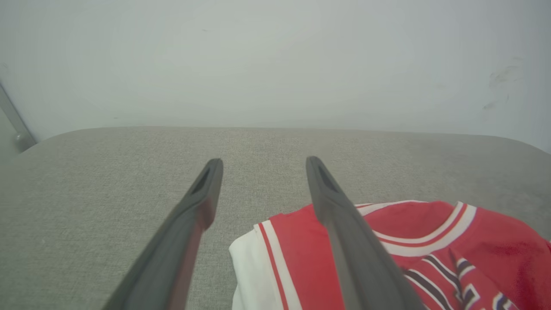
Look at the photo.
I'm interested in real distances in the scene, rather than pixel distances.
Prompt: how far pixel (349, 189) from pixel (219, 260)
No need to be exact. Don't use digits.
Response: Eighteen centimetres.

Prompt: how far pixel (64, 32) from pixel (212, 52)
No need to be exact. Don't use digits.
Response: Thirty-four centimetres.

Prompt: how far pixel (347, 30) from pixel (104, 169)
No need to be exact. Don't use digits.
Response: Fifty-five centimetres.

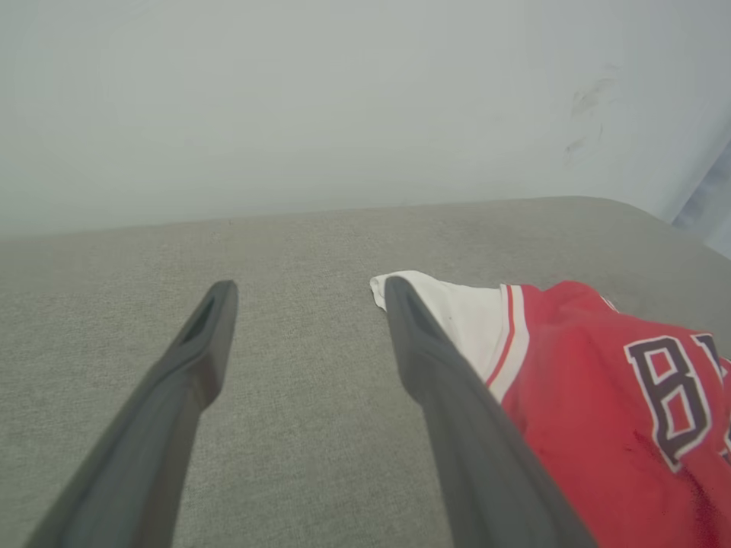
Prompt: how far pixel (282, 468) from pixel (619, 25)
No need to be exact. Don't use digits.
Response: Eighty-one centimetres.

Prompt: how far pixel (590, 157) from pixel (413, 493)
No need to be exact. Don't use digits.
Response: Eighty centimetres.

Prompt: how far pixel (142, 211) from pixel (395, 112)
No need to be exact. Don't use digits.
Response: Forty-one centimetres.

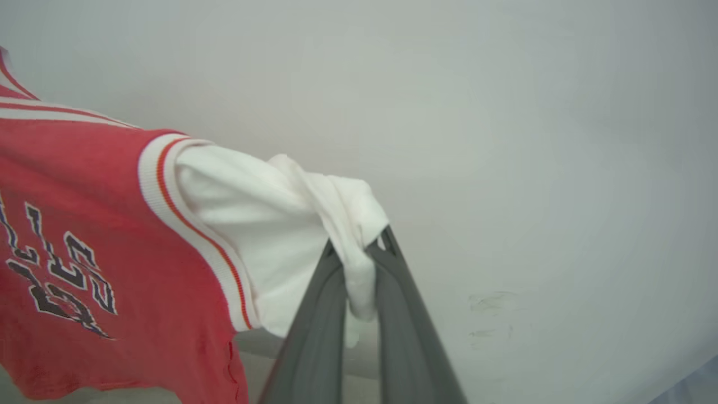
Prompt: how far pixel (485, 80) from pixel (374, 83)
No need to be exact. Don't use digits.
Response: Ten centimetres.

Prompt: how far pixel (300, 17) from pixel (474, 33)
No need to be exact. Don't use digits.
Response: Sixteen centimetres.

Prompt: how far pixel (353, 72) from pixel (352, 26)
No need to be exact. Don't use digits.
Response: Four centimetres.

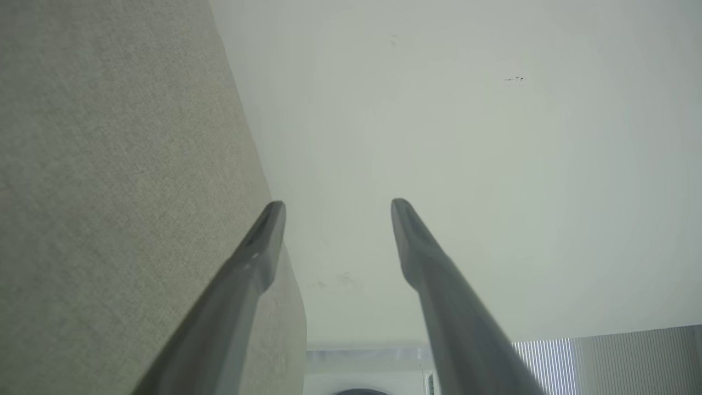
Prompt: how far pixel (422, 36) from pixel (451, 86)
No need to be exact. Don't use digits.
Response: Twelve centimetres.

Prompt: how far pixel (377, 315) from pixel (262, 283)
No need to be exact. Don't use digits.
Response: One hundred six centimetres.

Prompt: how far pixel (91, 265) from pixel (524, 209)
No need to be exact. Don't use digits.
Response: Eighty-six centimetres.

